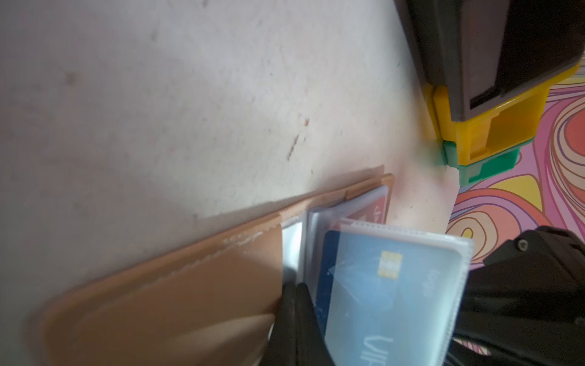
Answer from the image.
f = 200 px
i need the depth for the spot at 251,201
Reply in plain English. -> Estimated at 0.070 m.
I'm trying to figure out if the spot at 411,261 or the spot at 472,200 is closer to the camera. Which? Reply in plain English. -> The spot at 411,261 is closer.
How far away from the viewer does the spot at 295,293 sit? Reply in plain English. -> The spot at 295,293 sits about 0.085 m away.
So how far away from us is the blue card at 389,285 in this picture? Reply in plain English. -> Maybe 0.086 m.
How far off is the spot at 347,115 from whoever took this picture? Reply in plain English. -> Maybe 0.096 m.
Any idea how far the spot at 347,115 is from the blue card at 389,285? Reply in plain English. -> It's about 0.072 m.
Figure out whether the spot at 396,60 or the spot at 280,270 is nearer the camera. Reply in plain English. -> The spot at 280,270, by the look of it.
